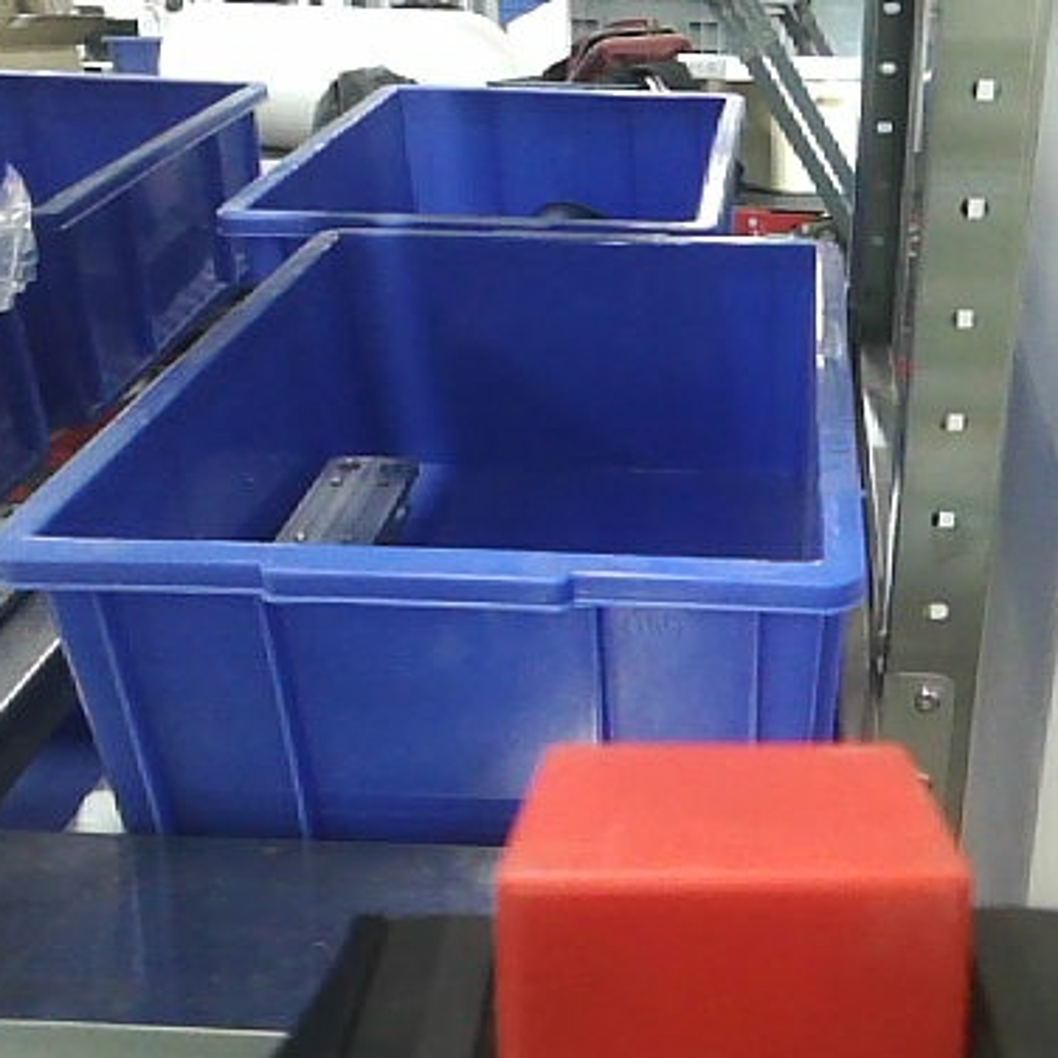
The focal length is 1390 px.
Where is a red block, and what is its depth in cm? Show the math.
Pixel: (735, 955)
Edges: (499, 1024), (963, 1024)
Size in the image = 963 - 499 = 464 px
Actual size ≈ 3.5 cm
Depth = focal length * actual size / size in the image = 1390 * 3.5 / 464 = 10.5 cm
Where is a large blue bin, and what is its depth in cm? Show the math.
Pixel: (434, 682)
Edges: (4, 530), (862, 542)
Size in the image = sqrt((862 - 4)^2 + (542 - 530)^2) = 858 px
Actual size ≈ 34.4 cm
Depth = focal length * actual size / size in the image = 1390 * 34.4 / 858 = 55.7 cm
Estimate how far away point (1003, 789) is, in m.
0.866
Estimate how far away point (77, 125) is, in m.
1.319
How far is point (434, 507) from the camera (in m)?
0.917
